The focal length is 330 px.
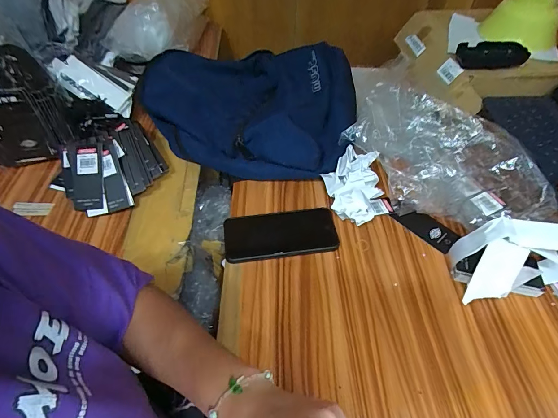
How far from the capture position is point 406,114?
0.506m

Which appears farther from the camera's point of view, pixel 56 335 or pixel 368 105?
pixel 368 105

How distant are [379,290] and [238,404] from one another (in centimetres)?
28.2

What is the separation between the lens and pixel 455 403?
0.371 metres

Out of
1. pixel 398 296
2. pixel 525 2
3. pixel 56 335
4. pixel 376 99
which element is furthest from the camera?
pixel 525 2

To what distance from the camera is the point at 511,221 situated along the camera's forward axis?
0.404 meters

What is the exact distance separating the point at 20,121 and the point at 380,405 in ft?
2.204

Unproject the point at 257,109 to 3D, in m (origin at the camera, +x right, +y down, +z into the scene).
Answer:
(-0.041, -0.190, 0.624)

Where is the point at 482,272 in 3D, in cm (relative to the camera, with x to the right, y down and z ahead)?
(25.2, 7.8, 40.2)

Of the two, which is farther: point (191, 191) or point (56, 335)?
point (191, 191)

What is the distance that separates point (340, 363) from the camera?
1.317ft

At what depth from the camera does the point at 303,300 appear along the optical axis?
450 millimetres

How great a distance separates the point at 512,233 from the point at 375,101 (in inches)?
10.48

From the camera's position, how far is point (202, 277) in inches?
23.70

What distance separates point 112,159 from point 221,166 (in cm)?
17.7

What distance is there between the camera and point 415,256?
490 mm

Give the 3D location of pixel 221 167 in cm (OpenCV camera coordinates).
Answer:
(-10.1, -7.3, 57.6)

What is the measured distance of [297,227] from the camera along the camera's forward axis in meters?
0.505

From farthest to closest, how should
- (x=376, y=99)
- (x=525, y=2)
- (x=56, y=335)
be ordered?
(x=525, y=2) > (x=376, y=99) > (x=56, y=335)

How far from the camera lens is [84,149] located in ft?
1.743

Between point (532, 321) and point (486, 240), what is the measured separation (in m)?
0.129

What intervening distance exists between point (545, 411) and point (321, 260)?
11.99 inches

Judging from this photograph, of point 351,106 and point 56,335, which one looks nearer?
point 56,335
